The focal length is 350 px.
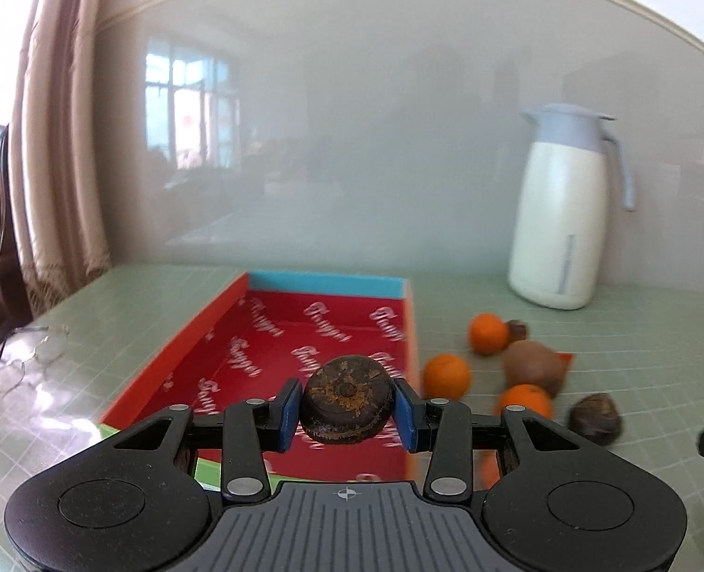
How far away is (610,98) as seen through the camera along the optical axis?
38.3 centimetres

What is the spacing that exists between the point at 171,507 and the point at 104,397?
26.2 centimetres

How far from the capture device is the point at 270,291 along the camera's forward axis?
0.352 m

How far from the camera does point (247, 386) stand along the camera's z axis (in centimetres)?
26.3

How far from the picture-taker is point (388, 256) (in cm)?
53.7

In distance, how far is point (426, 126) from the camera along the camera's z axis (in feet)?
1.508

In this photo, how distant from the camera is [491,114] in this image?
1.433ft

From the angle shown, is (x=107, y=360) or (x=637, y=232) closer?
(x=107, y=360)

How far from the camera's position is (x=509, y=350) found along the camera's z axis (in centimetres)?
25.3

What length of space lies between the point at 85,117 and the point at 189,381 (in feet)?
1.883

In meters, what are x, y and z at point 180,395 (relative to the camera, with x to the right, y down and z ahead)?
(-0.125, 0.078, 0.222)

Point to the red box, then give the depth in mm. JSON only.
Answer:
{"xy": [301, 344], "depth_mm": 323}

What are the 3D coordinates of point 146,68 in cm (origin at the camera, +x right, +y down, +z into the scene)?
(-37.5, -40.9, 46.3)

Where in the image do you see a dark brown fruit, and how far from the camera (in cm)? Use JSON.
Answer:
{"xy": [346, 407], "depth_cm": 11.8}

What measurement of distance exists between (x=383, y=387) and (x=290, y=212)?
1.483 feet

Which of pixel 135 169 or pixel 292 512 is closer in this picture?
pixel 292 512

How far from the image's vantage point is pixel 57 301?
48.5 cm

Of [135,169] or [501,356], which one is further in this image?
[135,169]

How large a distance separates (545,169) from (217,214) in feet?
1.645
